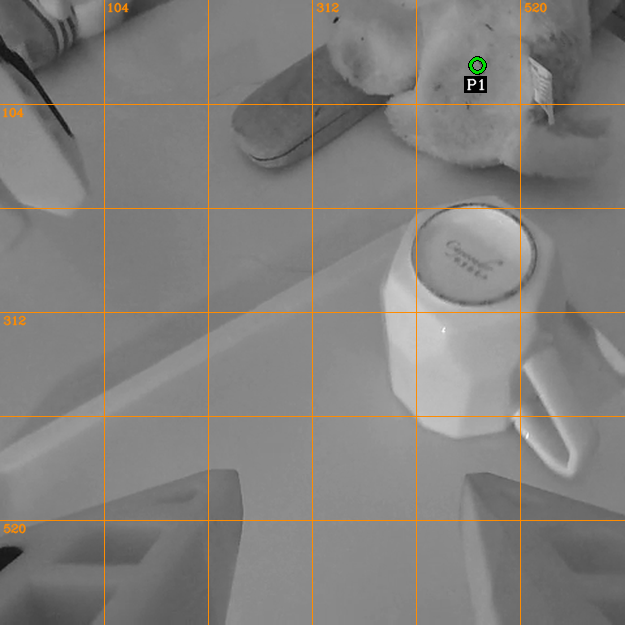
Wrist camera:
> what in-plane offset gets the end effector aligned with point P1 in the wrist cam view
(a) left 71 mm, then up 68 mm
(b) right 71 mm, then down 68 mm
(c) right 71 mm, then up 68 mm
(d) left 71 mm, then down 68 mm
(c) right 71 mm, then up 68 mm
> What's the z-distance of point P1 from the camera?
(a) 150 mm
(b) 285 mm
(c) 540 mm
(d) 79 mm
(b) 285 mm
